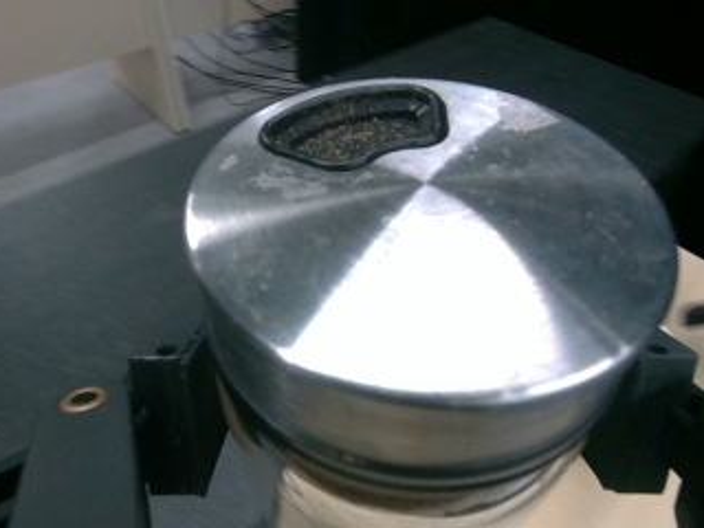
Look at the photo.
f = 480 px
**Question:** From where this photo was taken, how far away is the spot at (304, 159)? A rough figure will do. Don't use digits.
**Answer:** seven centimetres

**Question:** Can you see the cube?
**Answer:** nope

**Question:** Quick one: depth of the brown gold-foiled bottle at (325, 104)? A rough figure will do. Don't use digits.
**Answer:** not in frame

**Question:** Estimate the camera's range to the spot at (676, 304). A rough figure will do. Don't use digits.
**Answer:** fifty centimetres

**Question:** Using depth, how far is the jar at (432, 298) from the spot at (75, 401)? A rough figure will do. Don't use digits.
**Answer:** five centimetres

